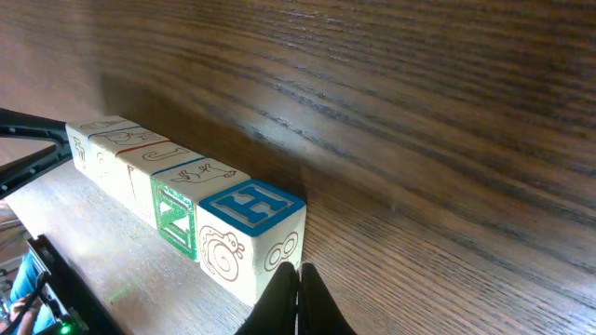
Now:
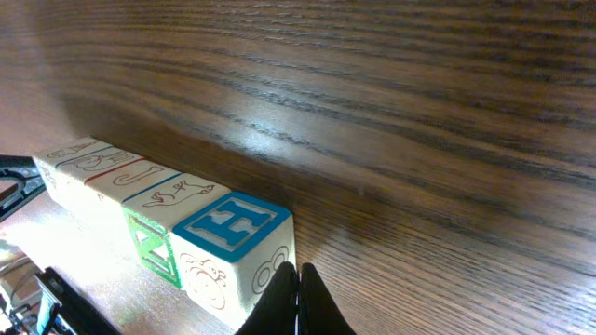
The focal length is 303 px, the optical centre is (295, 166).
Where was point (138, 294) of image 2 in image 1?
[136, 274]
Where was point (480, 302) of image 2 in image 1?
[489, 321]
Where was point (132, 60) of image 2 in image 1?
[187, 53]
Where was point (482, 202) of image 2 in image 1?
[506, 231]
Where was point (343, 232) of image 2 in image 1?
[368, 240]
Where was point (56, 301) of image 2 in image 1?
[45, 270]
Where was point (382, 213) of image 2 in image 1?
[409, 229]
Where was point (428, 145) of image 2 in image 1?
[465, 175]
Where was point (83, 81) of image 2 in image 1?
[129, 63]
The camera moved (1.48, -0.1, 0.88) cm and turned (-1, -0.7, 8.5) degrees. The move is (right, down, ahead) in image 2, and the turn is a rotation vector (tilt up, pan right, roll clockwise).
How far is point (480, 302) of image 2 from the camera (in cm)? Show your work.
Same point in image 1: (489, 321)
Lens distortion: small
With the camera's turn undone = (489, 321) rotated by (1, 0.7, -8.5) degrees = (513, 285)
Disparity in x = 513 - 480 = 33 px
Pixels from centre = 513 - 295 = 218 px
Depth = (focal length * move right - pixels from centre * move ahead) / disparity = (303 * 1.48 - 218 * 0.88) / 33 = (448.44 - 191.84) / 33 = 256.6 / 33 = 7.8 cm
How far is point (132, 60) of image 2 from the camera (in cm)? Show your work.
Same point in image 1: (187, 53)
Lens distortion: small
With the camera's turn undone = (187, 53) rotated by (1, 0.7, -8.5) degrees = (175, 65)
Disparity in x = 175 - 132 = 43 px
Pixels from centre = 175 - 295 = -120 px
Depth = (focal length * move right - pixels from centre * move ahead) / disparity = (303 * 1.48 - (-120) * 0.88) / 43 = (448.44 - (-105.6)) / 43 = 554.04 / 43 = 12.9 cm
